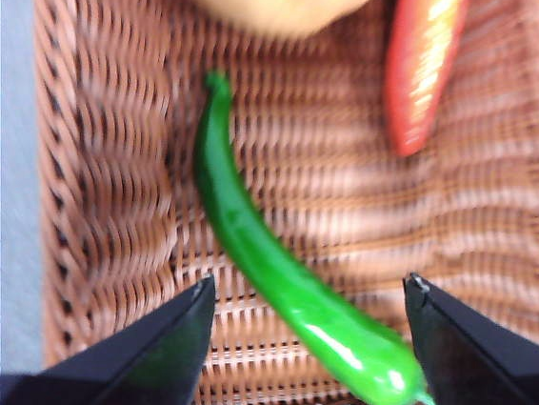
Approach-axis distance from fingertips to the red vegetable, please. Give it in inches. -> 3.7
How far vertically does the red vegetable sit from the gripper's forward line, in the gripper's own frame, in inches? Use signs: + is up. -> +2.6
What lateral correction lines the TCP up with the red vegetable, in inches? Use signs: + is right. -> +2.1
